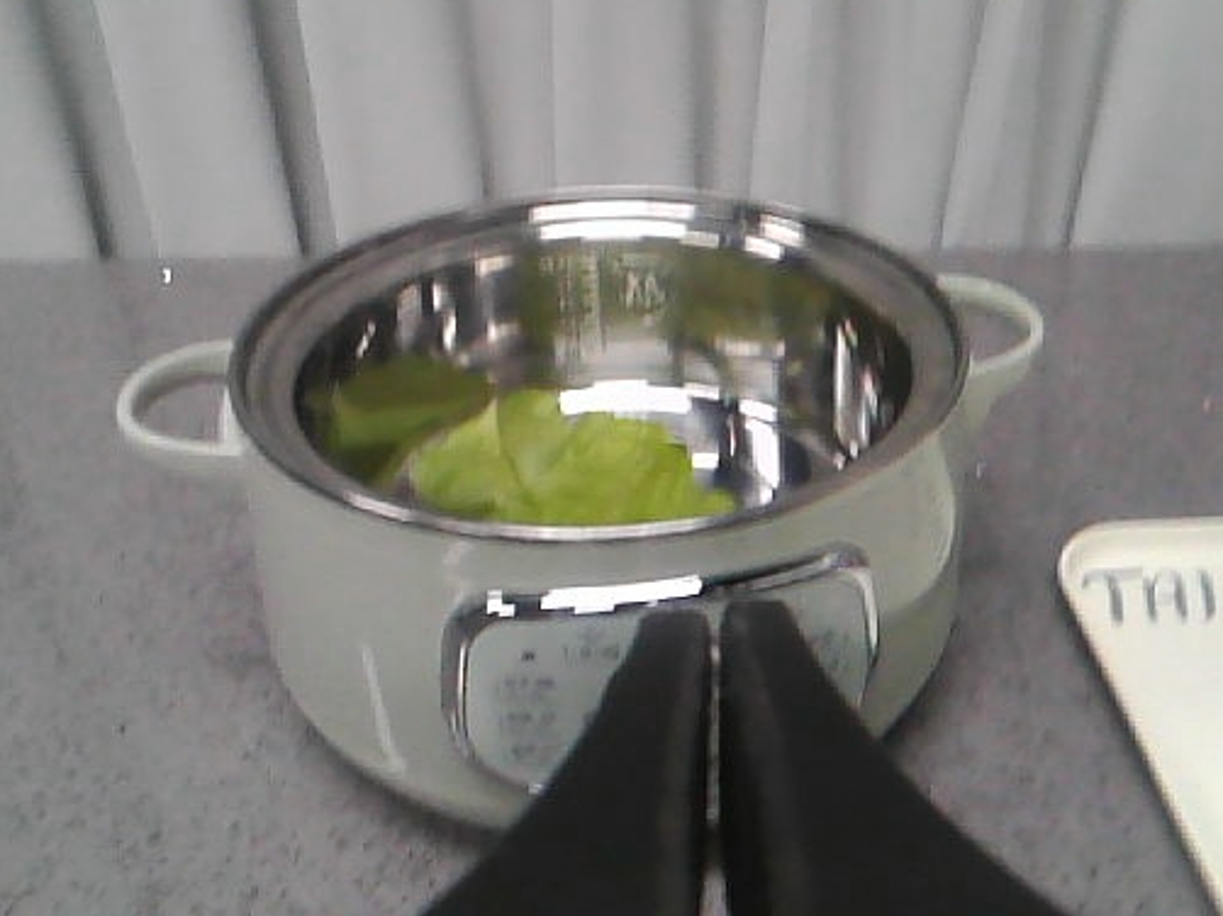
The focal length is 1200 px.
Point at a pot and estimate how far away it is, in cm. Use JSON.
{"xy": [449, 646], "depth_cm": 31.8}
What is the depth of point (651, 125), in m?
0.749
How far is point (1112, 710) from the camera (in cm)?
43.3
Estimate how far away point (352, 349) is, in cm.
43.7
